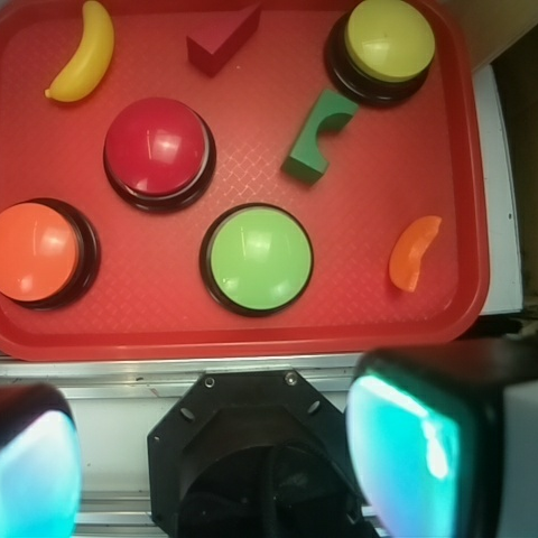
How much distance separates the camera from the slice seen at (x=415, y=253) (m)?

0.275

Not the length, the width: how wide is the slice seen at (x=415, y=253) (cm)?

2.2

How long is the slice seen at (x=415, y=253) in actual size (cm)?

5.8

